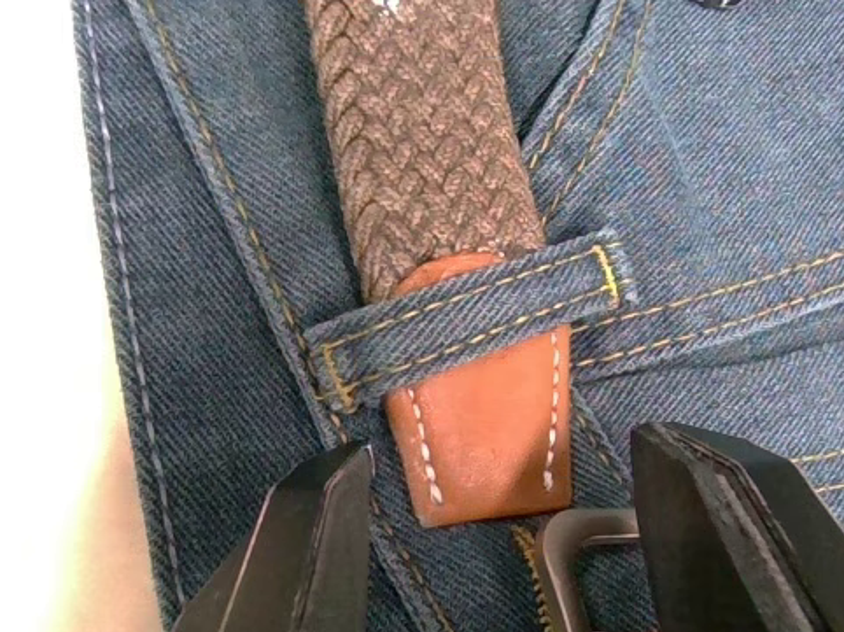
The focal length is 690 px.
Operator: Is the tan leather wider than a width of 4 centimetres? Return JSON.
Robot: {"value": false}
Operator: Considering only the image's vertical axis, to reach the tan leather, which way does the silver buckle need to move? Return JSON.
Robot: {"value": "up"}
